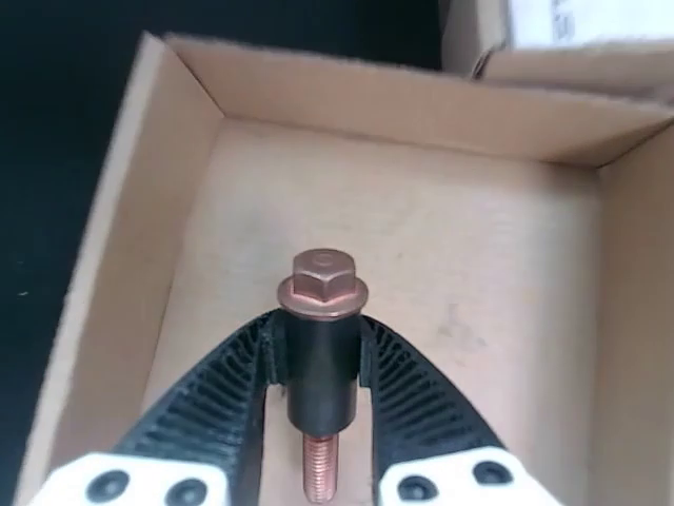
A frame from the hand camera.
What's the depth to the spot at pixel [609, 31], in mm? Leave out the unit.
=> 139
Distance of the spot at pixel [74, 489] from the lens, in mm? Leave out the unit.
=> 72
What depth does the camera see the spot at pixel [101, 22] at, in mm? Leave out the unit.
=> 216
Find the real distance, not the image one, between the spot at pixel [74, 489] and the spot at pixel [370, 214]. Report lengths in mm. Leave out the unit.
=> 128
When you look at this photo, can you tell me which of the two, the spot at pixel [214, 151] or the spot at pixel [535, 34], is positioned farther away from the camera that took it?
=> spot at pixel [214, 151]
